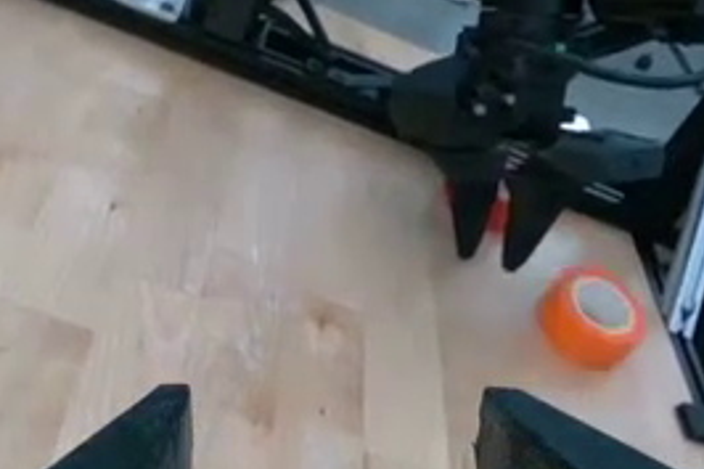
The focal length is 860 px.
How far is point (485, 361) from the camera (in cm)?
50.0
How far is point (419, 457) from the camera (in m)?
0.426
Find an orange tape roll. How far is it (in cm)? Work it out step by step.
Pixel: (588, 308)
Opposite edges: (554, 282), (625, 353)
Span in the image = √((625 - 554)² + (353 - 282)²) = 100 px
Actual span ≈ 6.0 cm
Distance from the camera = focal length · actual span / span in the image = 860 · 6.0 / 100 = 51.6 cm
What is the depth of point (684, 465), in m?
0.498
